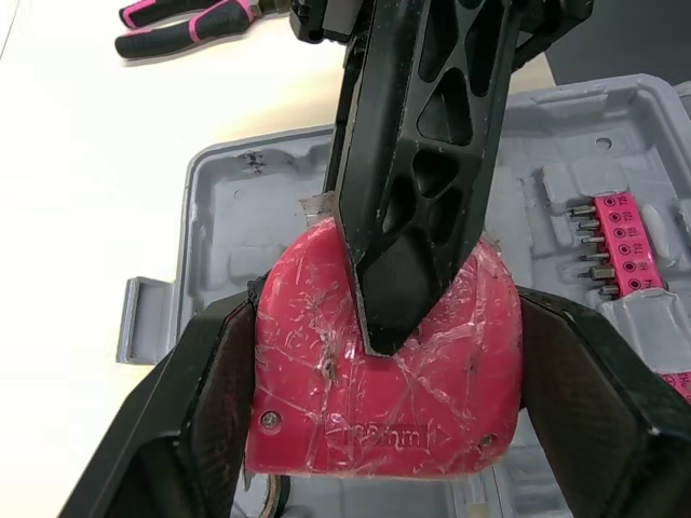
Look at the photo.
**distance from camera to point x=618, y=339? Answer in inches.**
2.7 in

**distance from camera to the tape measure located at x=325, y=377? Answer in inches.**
3.4 in

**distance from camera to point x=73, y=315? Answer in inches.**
9.0 in

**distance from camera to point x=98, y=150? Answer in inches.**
10.8 in

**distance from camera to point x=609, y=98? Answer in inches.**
8.1 in

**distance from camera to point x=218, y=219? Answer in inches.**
8.9 in

